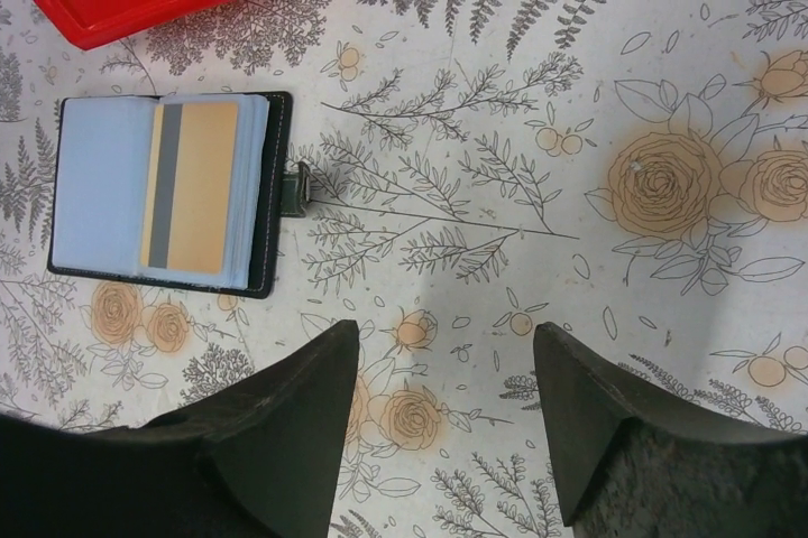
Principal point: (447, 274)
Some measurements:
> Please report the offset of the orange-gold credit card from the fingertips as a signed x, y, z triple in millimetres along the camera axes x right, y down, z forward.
[-128, -94, 95]
